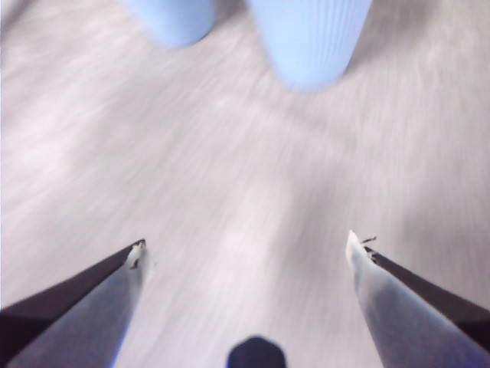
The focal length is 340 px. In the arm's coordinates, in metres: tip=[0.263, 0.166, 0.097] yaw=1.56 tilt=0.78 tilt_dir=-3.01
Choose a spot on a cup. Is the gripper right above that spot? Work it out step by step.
Cup: at (310, 39)
Spot straight below the gripper: (268, 279)
Offset right in the picture ≈ 0.030 m
Offset up in the picture ≈ 0.108 m
Picture right, in the arm's axes = (cos(yaw), sin(yaw)) = (cos(1.56), sin(1.56)) = (0.011, 1.000)
Picture up, in the arm's axes = (-sin(yaw), cos(yaw)) = (-1.000, 0.011)
Move = offset right · picture right + offset up · picture up = 0.030 · (0.011, 1.000) + 0.108 · (-1.000, 0.011) = (-0.108, 0.031) m
New position = tip + move = (0.263, 0.166) + (-0.108, 0.031) = (0.155, 0.197) m
Distance to move = √((-0.108)² + 0.031²) = 0.112 m
Lined up (within 0.02 m)? 0.112 ≥ 0.02, so no
